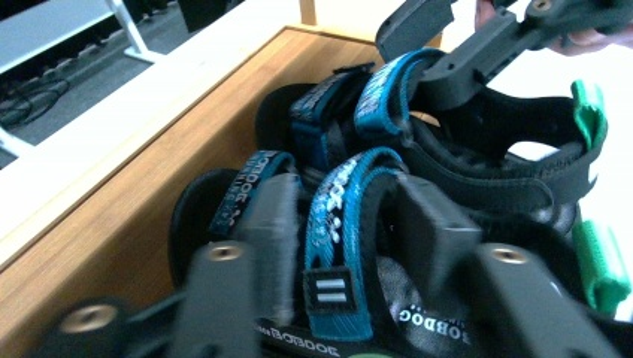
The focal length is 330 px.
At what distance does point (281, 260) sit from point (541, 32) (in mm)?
128

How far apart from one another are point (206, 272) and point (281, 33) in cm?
35.1

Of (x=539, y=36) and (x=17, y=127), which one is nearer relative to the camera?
(x=539, y=36)

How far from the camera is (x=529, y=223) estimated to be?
4.90 inches

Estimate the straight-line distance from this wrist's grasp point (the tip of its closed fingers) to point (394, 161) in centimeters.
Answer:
2.4

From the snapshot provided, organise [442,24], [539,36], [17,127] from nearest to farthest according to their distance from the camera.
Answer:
[539,36], [442,24], [17,127]

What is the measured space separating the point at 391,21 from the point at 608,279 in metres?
0.13

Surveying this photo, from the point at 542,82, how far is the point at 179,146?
31.0 centimetres

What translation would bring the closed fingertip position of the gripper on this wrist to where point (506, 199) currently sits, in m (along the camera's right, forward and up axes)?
(0.062, 0.007, 0.000)

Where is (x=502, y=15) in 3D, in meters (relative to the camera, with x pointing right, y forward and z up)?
(0.068, 0.118, 0.060)

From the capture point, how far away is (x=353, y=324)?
8.2 cm

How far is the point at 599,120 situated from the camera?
131 mm

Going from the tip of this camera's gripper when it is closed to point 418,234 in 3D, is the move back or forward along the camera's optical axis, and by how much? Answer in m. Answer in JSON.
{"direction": "back", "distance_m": 0.031}

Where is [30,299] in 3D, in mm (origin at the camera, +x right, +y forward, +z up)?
(-171, 193, -72)

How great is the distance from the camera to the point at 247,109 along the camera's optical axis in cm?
28.5

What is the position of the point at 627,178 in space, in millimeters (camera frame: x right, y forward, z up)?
(201, 208, 1)

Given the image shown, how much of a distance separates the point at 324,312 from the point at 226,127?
220 millimetres

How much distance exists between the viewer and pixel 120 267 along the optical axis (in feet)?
0.66

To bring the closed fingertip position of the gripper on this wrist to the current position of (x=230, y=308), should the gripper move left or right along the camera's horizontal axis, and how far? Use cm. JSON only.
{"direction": "left", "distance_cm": 2.4}

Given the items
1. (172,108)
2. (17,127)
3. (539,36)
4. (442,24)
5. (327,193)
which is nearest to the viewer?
(327,193)

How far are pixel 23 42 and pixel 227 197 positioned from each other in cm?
238.5

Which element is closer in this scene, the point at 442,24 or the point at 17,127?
the point at 442,24

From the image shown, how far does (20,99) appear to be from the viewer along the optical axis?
69.90 inches

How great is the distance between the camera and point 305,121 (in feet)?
0.54

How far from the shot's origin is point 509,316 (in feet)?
0.17

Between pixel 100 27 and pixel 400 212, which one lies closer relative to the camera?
pixel 400 212

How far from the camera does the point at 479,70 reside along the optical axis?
4.76 inches
